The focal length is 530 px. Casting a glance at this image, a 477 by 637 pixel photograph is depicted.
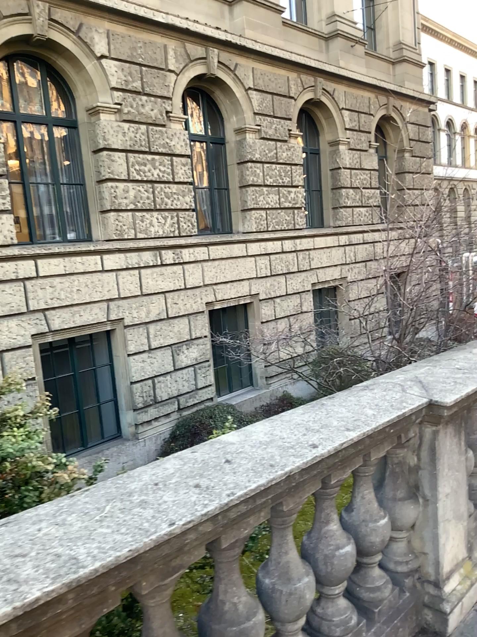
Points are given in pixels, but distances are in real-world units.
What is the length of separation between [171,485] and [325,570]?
92 cm

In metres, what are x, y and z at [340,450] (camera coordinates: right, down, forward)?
(0.33, 0.44, 1.66)

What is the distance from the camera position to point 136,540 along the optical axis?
3.57 ft

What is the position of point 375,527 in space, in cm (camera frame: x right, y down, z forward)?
(55, 85, 208)

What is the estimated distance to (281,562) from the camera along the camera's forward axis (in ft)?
5.61

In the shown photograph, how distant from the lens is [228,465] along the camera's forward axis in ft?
4.69

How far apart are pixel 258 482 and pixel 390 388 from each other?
3.30 ft

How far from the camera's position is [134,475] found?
136 centimetres

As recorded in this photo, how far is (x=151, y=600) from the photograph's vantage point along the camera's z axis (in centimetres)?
130

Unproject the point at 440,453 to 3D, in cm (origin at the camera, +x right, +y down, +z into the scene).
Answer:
(84, 59, 219)

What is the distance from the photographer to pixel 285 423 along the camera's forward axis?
180cm

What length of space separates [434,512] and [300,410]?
2.74ft

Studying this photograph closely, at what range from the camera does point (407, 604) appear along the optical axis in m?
2.21

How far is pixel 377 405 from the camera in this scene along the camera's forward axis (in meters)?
1.97

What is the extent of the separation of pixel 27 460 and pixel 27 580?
1.06 m

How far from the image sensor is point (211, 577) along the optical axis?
203 centimetres
